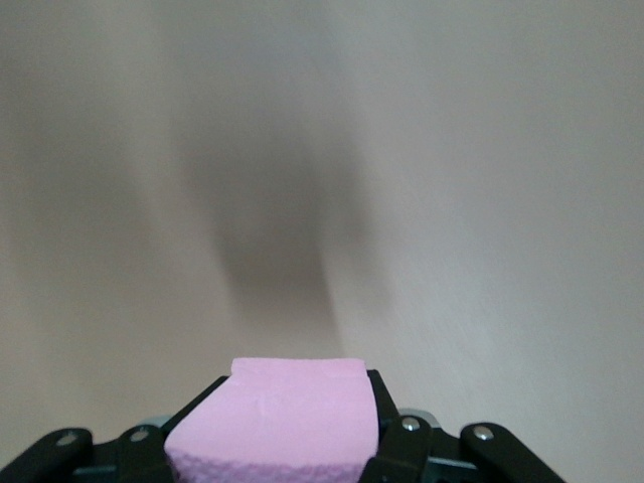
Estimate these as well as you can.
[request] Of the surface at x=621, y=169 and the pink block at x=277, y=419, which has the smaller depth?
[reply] the pink block at x=277, y=419
